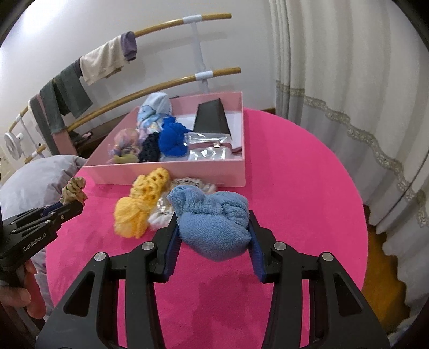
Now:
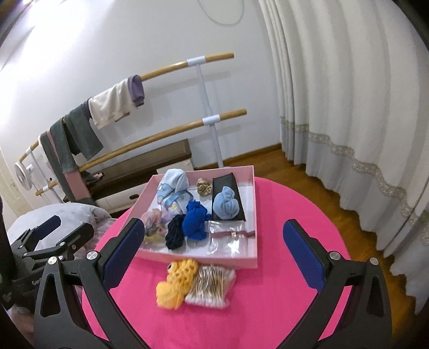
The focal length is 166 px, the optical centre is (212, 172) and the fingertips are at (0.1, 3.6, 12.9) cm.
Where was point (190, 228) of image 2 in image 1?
[167, 142]
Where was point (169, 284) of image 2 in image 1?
[131, 198]
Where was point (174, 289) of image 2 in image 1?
[135, 205]
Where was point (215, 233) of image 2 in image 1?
[195, 144]
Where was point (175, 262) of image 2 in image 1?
[143, 175]
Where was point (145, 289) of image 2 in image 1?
[108, 217]
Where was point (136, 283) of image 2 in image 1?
[100, 211]
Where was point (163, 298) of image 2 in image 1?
[120, 217]
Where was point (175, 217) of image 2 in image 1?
[151, 134]
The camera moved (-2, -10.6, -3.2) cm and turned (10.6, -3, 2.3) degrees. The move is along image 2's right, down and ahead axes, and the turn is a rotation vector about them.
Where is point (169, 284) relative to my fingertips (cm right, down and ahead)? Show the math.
In image 1: (131, 198)
Lens distortion: too large to triangulate
Depth ≈ 20.8 cm
Right of the camera ≈ -6.6 cm
Down from the camera ≈ 17.3 cm
Offset = (right, down, depth) − fingertips = (-6.6, 17.3, 20.8) − (0.1, 3.6, 12.9) = (-6.7, 13.7, 7.9) cm
Between the fingers? no
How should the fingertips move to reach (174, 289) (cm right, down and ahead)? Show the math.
In image 1: (135, 205)
Lens distortion: too large to triangulate
Depth ≈ 20.3 cm
Right of the camera ≈ -5.8 cm
Down from the camera ≈ 17.9 cm
Offset = (right, down, depth) − fingertips = (-5.8, 17.9, 20.3) − (0.1, 3.6, 12.9) = (-5.9, 14.3, 7.4) cm
Between the fingers? no
